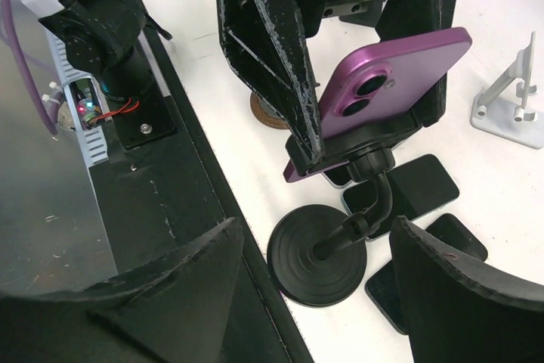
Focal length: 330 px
<question>Would the purple phone seen at (390, 71) lead if the black phone seen at (423, 185) and the purple phone seen at (390, 71) got reeled in toward the camera together?</question>
<answer>yes</answer>
<question>After flipping this image so left swaps with right, is the phone stand seen at (501, 117) on the right or left?</question>
<answer>left</answer>
<question>If a gradient fades the image to black at its top edge, which of the black phone seen at (423, 185) or the purple phone seen at (390, 71) would be dimmed more?</question>
<answer>the purple phone</answer>
